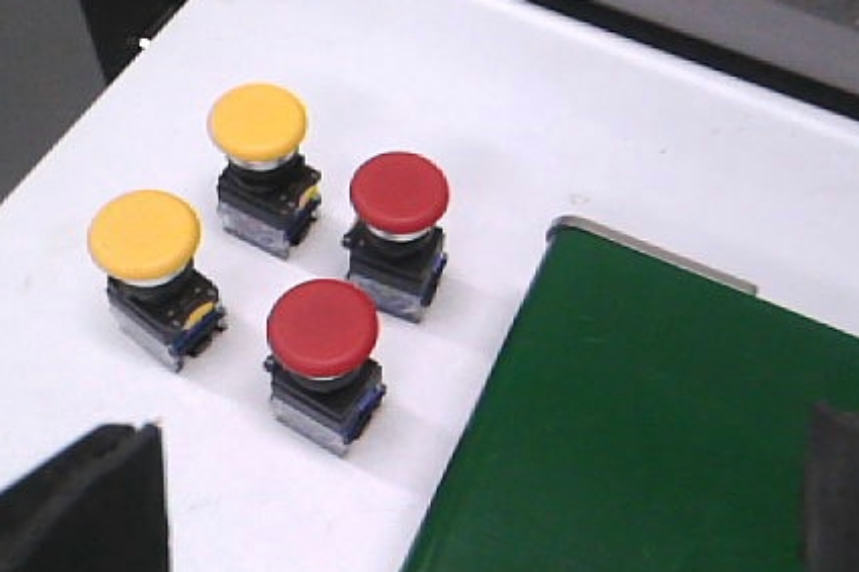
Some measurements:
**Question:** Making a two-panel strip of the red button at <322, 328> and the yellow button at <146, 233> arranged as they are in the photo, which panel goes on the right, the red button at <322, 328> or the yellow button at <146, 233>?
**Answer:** The red button

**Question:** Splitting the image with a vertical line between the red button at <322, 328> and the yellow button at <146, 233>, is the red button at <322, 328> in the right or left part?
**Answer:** Right

